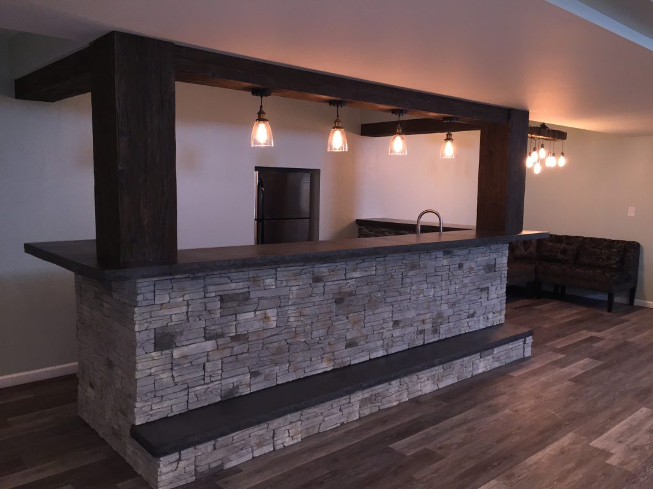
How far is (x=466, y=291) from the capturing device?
430 cm

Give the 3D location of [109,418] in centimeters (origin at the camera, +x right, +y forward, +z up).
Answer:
(-120, 288, -96)

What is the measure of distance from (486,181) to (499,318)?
4.07 ft

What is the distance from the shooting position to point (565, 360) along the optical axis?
4559 millimetres

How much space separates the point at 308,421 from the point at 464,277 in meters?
1.89

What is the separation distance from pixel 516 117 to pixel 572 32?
2.40 meters

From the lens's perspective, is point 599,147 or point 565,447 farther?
point 599,147

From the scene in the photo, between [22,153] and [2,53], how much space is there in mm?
659

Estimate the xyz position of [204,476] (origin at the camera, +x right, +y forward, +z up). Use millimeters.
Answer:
(-614, 2623, -1168)

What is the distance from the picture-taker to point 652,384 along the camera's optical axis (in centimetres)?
402

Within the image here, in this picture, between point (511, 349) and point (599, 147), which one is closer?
point (511, 349)

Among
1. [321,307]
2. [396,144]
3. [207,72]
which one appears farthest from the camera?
[396,144]

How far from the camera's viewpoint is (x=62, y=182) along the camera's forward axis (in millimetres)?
3826

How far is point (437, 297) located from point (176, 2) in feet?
9.38

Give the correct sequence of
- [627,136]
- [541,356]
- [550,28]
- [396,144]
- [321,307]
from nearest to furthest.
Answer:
[550,28] < [321,307] < [396,144] < [541,356] < [627,136]

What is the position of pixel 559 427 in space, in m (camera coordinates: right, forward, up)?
(1.46, 3.27, -1.15)

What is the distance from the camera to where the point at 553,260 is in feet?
22.8

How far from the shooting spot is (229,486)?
100 inches

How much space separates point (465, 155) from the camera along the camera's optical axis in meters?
8.26

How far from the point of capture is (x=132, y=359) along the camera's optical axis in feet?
8.43

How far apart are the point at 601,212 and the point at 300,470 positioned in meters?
5.86

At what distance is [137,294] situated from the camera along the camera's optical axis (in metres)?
2.49

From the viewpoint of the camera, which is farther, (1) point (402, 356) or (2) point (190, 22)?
(1) point (402, 356)
